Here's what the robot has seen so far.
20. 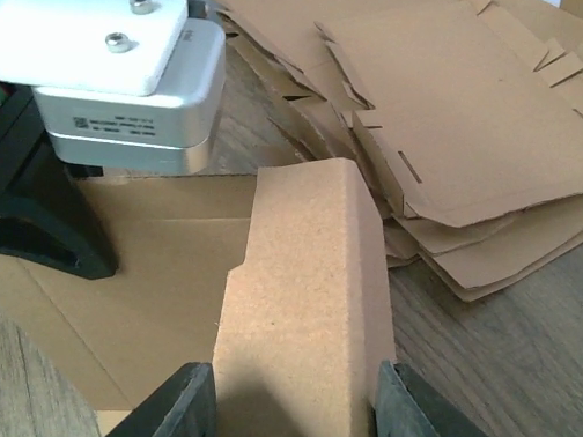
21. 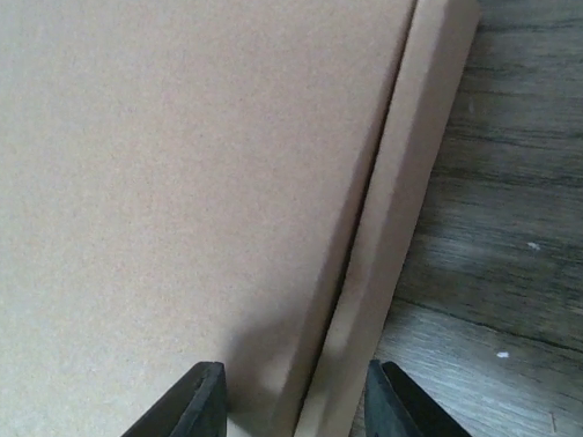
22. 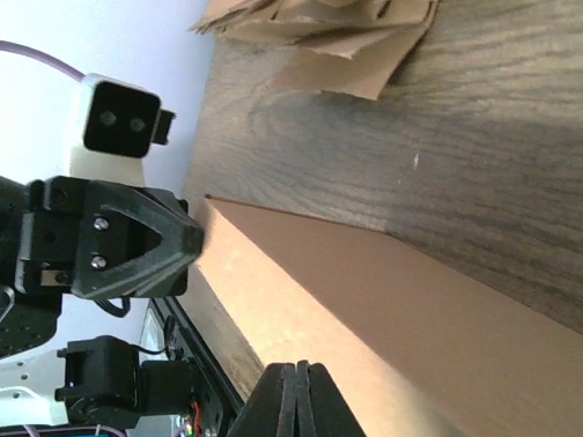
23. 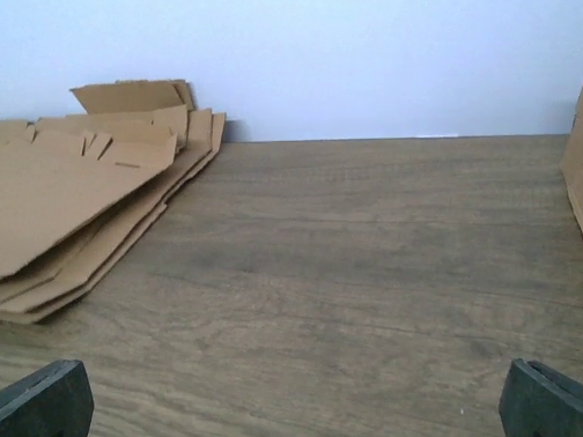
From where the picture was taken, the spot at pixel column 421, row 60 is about 0.50 m away.
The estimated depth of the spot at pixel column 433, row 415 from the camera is 0.25 m.
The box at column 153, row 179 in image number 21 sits 0.11 m from the camera.
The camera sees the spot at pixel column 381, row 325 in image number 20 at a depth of 0.12 m.
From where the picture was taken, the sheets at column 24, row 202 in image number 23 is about 0.52 m away.
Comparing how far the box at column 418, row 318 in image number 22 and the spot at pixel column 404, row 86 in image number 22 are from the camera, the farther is the spot at pixel column 404, row 86 in image number 22.
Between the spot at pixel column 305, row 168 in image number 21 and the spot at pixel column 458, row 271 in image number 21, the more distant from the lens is the spot at pixel column 458, row 271 in image number 21.
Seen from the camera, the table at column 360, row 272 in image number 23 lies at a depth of 0.35 m.
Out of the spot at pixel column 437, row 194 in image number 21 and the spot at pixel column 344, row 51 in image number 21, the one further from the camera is the spot at pixel column 437, row 194 in image number 21.
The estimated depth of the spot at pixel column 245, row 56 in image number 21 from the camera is 0.10 m.
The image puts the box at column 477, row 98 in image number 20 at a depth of 0.50 m.
